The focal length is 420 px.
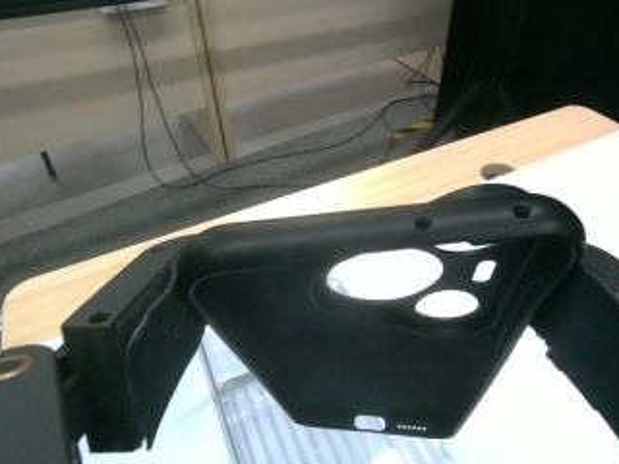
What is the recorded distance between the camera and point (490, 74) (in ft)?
4.75

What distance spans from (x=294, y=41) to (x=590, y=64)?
944mm

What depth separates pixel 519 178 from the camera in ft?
1.57

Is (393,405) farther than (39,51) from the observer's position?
No

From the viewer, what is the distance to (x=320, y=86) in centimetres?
214.5

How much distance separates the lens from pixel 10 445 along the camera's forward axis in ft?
0.16

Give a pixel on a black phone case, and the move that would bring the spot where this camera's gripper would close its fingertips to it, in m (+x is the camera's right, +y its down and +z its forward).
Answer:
(372, 327), offset (0.000, 0.014, -0.020)

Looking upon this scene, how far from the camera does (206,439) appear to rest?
0.947 feet

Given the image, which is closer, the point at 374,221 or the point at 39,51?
the point at 374,221

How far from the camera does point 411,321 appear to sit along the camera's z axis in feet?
0.31

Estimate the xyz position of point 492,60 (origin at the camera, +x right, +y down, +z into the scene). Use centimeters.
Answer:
(63.3, -59.3, 142.0)

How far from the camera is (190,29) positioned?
1.29 m

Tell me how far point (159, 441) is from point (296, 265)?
268 millimetres

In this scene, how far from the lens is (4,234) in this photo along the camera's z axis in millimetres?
1460

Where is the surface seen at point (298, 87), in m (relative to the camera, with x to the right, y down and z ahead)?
(-0.053, -0.732, 2.134)

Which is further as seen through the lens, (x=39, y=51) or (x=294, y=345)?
(x=39, y=51)

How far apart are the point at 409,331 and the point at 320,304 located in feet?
0.07

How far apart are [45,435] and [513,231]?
7.4 centimetres
